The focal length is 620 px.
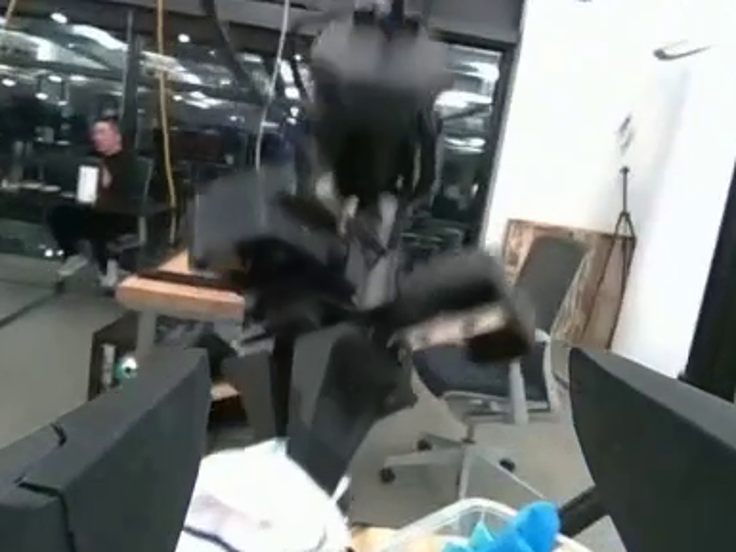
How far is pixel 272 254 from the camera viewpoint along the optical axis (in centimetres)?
24.8

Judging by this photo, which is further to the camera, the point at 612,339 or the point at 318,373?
the point at 612,339

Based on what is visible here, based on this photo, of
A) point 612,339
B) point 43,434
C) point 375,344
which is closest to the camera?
point 43,434

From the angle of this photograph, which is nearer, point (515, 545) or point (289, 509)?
point (289, 509)

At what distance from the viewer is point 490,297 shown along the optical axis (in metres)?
0.244

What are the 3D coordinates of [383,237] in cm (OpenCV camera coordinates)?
(0.6, -1.6, 26.5)

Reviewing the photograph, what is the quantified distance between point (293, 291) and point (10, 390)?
307.6 cm

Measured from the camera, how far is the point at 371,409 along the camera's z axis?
0.857 feet

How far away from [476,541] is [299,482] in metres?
0.361

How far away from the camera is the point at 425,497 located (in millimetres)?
2568

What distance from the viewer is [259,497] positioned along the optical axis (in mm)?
213

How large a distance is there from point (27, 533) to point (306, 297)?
0.677ft

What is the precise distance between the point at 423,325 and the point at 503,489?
2.607 m

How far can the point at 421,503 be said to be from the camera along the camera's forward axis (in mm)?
2515

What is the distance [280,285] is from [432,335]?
6.7 centimetres

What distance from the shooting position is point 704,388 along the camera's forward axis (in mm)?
573

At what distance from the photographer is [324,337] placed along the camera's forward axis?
254 millimetres

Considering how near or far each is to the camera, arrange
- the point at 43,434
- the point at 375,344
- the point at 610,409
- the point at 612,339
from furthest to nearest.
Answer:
the point at 612,339, the point at 375,344, the point at 610,409, the point at 43,434

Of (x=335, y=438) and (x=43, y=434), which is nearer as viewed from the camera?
(x=43, y=434)

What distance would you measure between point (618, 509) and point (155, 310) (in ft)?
5.922

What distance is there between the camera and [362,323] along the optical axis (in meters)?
0.257

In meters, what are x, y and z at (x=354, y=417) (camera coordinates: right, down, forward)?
(-0.006, 0.058, 0.253)

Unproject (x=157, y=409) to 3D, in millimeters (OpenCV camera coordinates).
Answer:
(-28, 18, 80)
